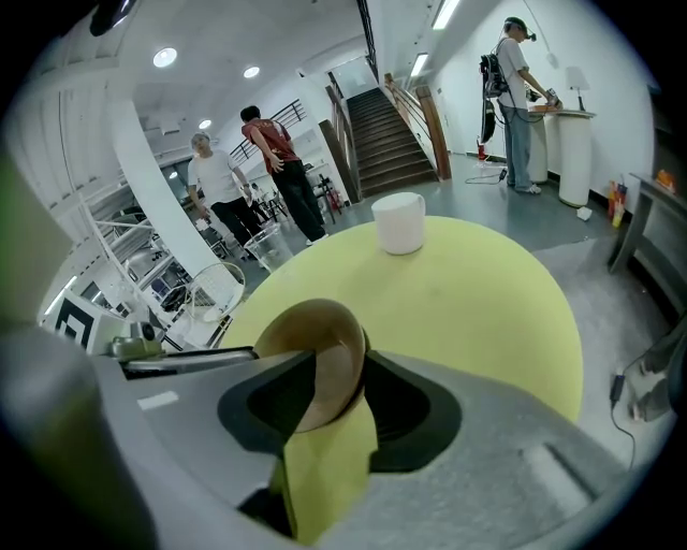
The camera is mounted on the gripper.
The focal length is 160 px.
The estimated depth of the point at (418, 346) from the camera is 16 cm.
Straight-line distance, the point at (190, 262) to the point at (482, 263): 179 cm.
Measured from the camera, the point at (345, 219) is 204 cm away.
From the point at (345, 219) to the point at (355, 122) it is 316 cm.
The distance between the lens and the point at (482, 263) is 20 cm.
The segment joining the point at (418, 346) and the point at (437, 165) has a length of 258 cm.
